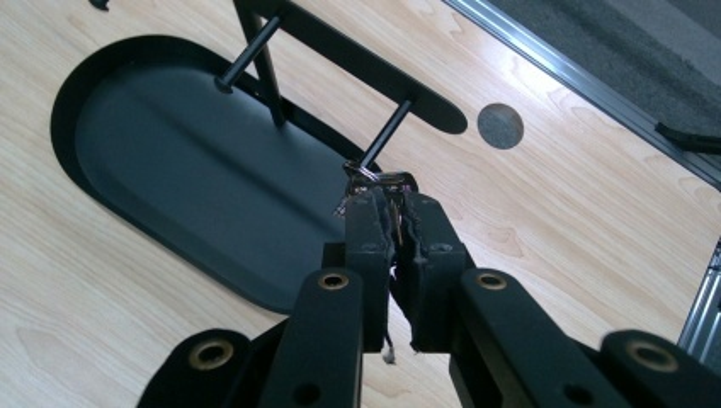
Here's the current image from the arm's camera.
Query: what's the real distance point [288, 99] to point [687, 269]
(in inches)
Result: 16.7in.
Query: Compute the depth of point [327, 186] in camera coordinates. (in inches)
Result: 13.0in.
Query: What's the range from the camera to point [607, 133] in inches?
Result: 15.0in.
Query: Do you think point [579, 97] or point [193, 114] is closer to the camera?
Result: Point [193, 114].
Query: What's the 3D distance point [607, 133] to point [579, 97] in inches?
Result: 1.9in.
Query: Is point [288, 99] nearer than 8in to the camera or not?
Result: Nope.
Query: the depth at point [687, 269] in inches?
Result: 14.3in.
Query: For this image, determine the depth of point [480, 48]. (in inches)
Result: 15.1in.
